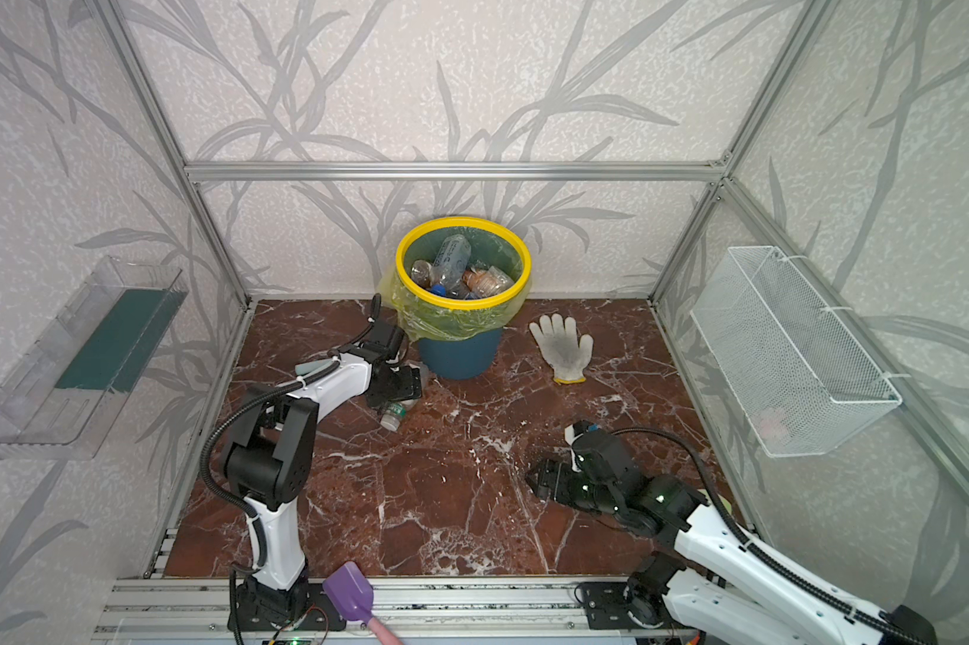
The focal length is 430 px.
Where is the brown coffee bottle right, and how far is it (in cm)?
(486, 283), 86.9 cm
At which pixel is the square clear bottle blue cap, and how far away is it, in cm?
(454, 253), 93.7 cm
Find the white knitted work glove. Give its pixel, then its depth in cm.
(569, 352), 110.5 cm
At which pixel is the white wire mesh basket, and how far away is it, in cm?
(795, 397), 78.5 cm
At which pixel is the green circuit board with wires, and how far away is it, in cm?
(293, 644), 72.0 cm
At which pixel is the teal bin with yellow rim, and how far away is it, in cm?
(461, 359), 110.5 cm
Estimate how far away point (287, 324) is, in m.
1.183
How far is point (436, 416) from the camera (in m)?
1.003
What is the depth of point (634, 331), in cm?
117.2
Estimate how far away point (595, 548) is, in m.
0.819
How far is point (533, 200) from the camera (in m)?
1.063
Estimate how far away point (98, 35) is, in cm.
74.6
